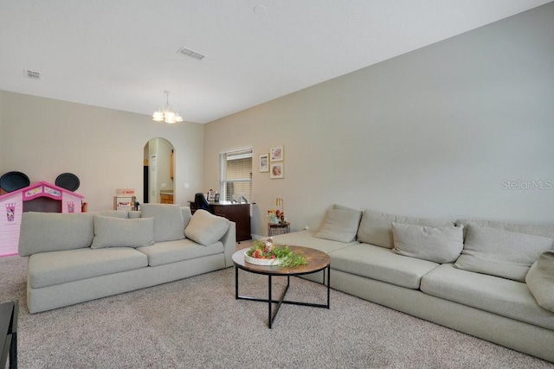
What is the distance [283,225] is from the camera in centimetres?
455

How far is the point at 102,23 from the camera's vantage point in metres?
2.71

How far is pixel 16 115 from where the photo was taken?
15.5ft

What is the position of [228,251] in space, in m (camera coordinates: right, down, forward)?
(-0.65, 0.91, 3.67)

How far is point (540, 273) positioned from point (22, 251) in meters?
4.53

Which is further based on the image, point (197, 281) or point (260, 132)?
point (260, 132)

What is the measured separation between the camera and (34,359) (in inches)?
69.9

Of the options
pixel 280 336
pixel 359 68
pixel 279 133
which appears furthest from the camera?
pixel 279 133

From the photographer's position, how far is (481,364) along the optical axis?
177 cm

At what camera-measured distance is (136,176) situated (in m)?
6.04

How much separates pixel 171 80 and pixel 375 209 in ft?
11.6

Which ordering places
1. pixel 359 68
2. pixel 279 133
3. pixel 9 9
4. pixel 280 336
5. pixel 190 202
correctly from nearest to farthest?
1. pixel 280 336
2. pixel 9 9
3. pixel 359 68
4. pixel 279 133
5. pixel 190 202

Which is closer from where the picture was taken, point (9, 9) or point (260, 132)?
point (9, 9)

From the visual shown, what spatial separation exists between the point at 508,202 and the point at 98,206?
662 cm

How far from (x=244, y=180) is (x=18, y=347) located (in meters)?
4.38

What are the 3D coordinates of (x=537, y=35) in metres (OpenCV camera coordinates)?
(2.40, -1.37, 2.50)

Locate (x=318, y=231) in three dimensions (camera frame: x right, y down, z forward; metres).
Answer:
(0.63, 0.71, 4.16)

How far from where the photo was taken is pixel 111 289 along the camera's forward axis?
2727 mm

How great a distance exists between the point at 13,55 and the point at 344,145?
4.44 metres

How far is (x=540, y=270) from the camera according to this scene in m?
1.93

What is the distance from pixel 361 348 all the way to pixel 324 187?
102 inches

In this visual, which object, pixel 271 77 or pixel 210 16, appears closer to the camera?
pixel 210 16

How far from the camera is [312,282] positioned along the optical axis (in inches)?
125
